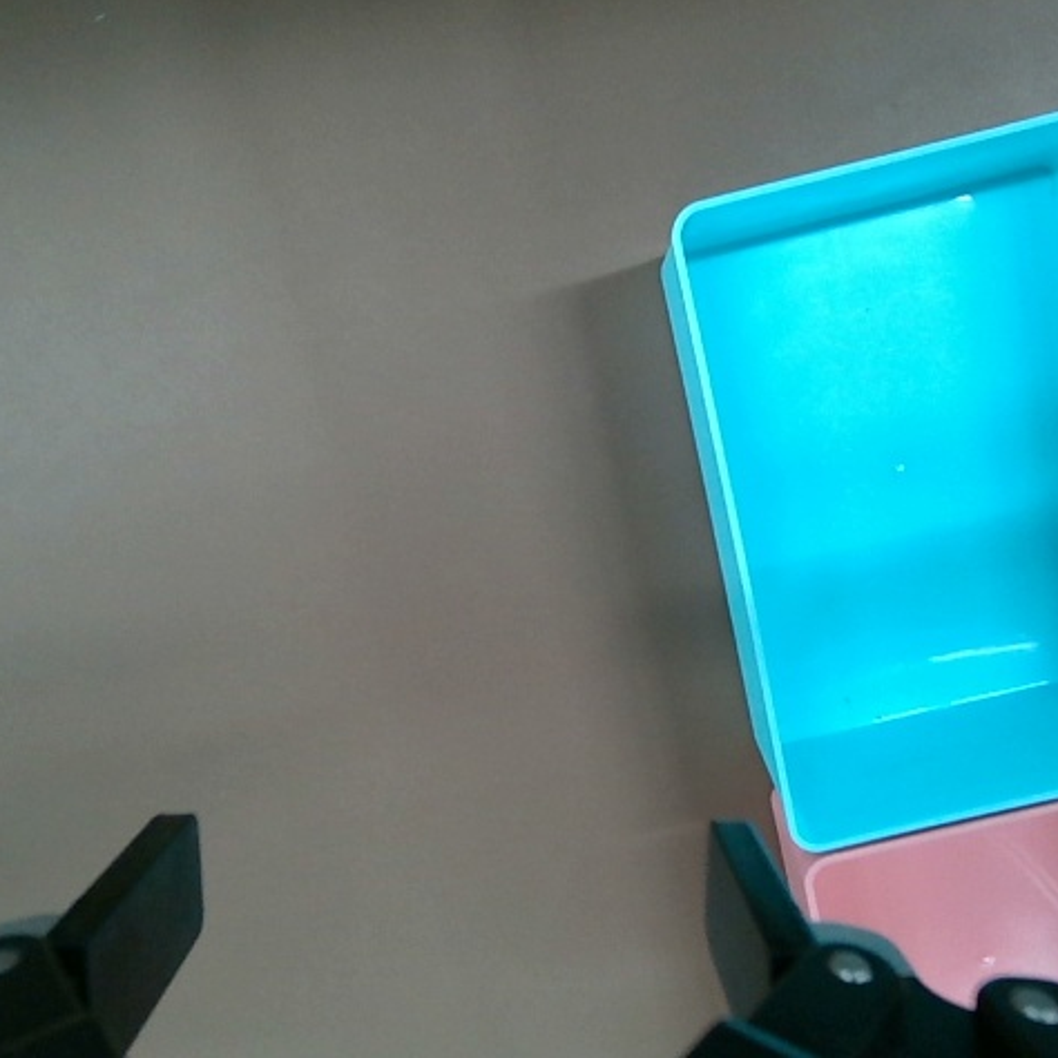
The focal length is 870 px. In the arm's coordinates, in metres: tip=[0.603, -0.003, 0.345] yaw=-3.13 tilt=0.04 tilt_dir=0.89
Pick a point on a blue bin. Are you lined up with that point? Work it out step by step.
Blue bin: pixel (951, 349)
Spot straight below the gripper: (508, 542)
Error right in the picture ≈ 0.253 m
Error up in the picture ≈ 0.108 m
Picture right, in the arm's axes = (cos(yaw), sin(yaw)) = (cos(-3.13), sin(-3.13)) = (-1.000, -0.012)
Picture up, in the arm's axes = (-sin(yaw), cos(yaw)) = (0.012, -1.000)
Move = error right × picture right + error up × picture up = 0.253 × (-1.000, -0.012) + 0.108 × (0.012, -1.000) = (-0.252, -0.111) m
New position = tip + move = (0.603, -0.003) + (-0.252, -0.111) = (0.351, -0.114) m
Distance to move = √((-0.252)² + (-0.111)²) = 0.275 m
Lined up (within 0.02 m)? 0.275 ≥ 0.02, so no
